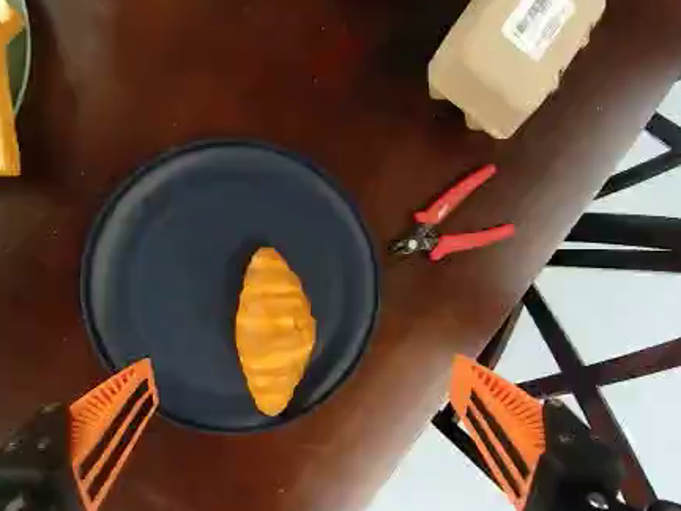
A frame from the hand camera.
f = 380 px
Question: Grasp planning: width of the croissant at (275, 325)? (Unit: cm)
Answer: 6.5 centimeters.

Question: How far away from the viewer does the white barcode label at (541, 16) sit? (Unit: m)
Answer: 0.291 meters.

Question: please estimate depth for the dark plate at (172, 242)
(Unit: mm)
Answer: 339 millimeters.

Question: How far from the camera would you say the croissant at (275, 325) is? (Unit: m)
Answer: 0.309 meters.

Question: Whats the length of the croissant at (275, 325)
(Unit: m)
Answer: 0.145 meters.

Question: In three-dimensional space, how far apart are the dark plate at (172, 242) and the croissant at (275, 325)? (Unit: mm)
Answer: 123 millimeters.

